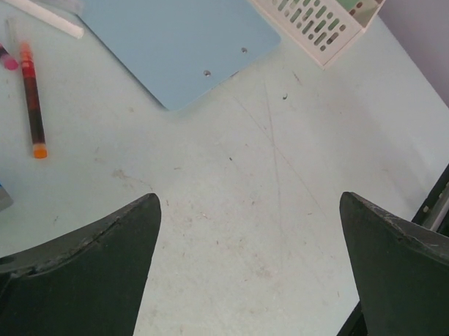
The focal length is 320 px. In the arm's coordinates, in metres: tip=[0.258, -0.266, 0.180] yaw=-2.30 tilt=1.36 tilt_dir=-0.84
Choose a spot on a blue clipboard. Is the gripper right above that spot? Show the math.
Blue clipboard: at (184, 32)
Spot straight below the gripper: (166, 254)
Offset right in the picture ≈ -0.010 m, after correcting for the viewing angle (in raw pixels, the point is right of the landing spot)
Offset up in the picture ≈ 0.265 m
Picture right, in the arm's axes = (cos(yaw), sin(yaw)) = (cos(-2.30), sin(-2.30)) = (-0.666, -0.746)
Picture up, in the arm's axes = (-sin(yaw), cos(yaw)) = (0.746, -0.666)
Move = offset right * picture right + offset up * picture up = -0.010 * (-0.666, -0.746) + 0.265 * (0.746, -0.666) = (0.204, -0.169) m
Goal = tip + move = (0.258, -0.266) + (0.204, -0.169) = (0.462, -0.435) m
Length of the move = sqrt(0.204^2 + (-0.169)^2) = 0.265 m
Lined up (within 0.02 m)? 0.265 >= 0.02, so no
